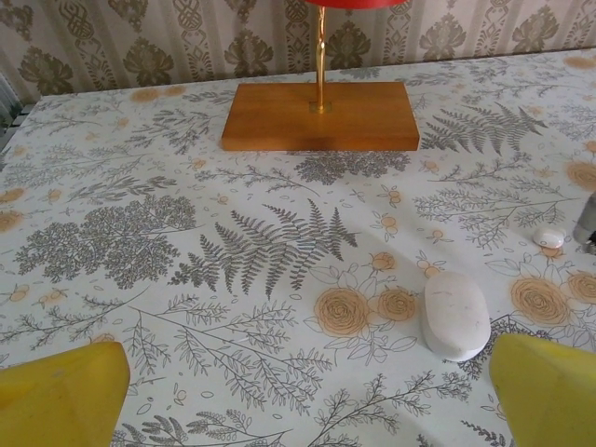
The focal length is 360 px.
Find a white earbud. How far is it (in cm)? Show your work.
Position in the image: (548, 237)
Endpoints: (546, 248), (551, 225)
Size in pixels = sqrt((551 - 546)**2 + (248 - 225)**2) = 24 px
Real size ~ 1.9 cm
Depth = focal length * real size / size in pixels = 360 * 1.9 / 24 = 28.5 cm
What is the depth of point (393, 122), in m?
0.403
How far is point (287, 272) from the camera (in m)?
0.293
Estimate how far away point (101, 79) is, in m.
0.517
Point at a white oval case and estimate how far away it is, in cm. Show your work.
Position in the image: (456, 314)
Endpoints: (455, 272), (455, 361)
Size in pixels = 361 - 272 = 89 px
Real size ~ 6.0 cm
Depth = focal length * real size / size in pixels = 360 * 6.0 / 89 = 24.3 cm
